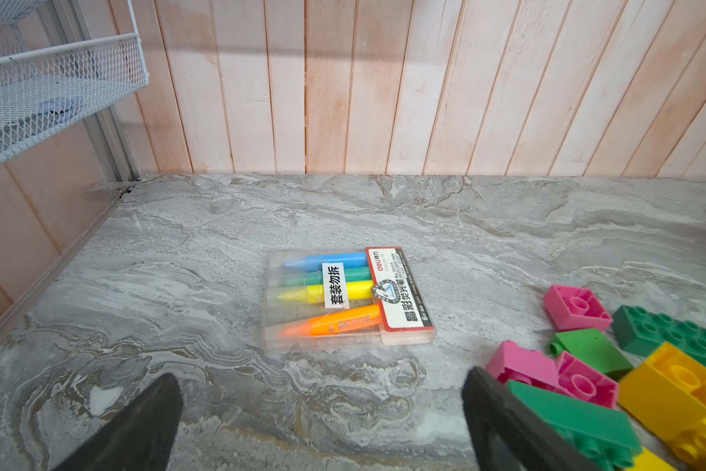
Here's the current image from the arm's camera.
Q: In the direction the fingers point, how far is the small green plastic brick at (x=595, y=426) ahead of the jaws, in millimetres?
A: That'd be 37 millimetres.
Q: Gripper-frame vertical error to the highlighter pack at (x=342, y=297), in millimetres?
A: It's 77 millimetres down.
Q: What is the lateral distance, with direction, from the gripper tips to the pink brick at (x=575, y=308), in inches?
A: 8.5 inches right or so.
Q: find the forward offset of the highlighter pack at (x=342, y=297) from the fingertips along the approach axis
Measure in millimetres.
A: 131 millimetres forward.
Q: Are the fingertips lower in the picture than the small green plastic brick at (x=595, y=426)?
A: No.
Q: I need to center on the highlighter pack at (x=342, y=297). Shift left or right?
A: Right for the highlighter pack at (x=342, y=297).
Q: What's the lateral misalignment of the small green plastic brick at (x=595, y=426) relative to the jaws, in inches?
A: About 6.4 inches right.
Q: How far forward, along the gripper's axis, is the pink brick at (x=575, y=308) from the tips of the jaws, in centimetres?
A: Around 12.2 centimetres forward.
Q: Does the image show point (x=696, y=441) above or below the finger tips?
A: Point (x=696, y=441) appears below the finger tips in the image.
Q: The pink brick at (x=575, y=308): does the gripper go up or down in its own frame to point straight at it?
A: It's down in the gripper's frame.
